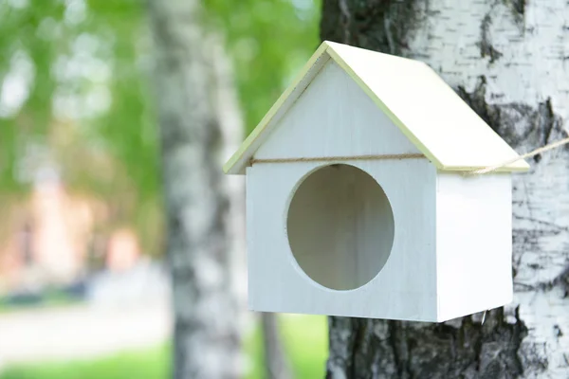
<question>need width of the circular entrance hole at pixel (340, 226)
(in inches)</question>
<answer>The circular entrance hole at pixel (340, 226): about 3.5 inches.</answer>
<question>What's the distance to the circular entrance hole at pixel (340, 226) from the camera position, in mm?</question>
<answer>I'd say 1086 millimeters.</answer>
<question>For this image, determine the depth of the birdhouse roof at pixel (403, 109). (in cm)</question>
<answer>90.7 centimeters from the camera.</answer>
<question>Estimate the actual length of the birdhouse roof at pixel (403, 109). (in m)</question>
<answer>I'd put the birdhouse roof at pixel (403, 109) at 0.186 meters.</answer>
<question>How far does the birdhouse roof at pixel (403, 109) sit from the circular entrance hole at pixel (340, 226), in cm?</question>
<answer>It comes to 20.3 centimeters.</answer>
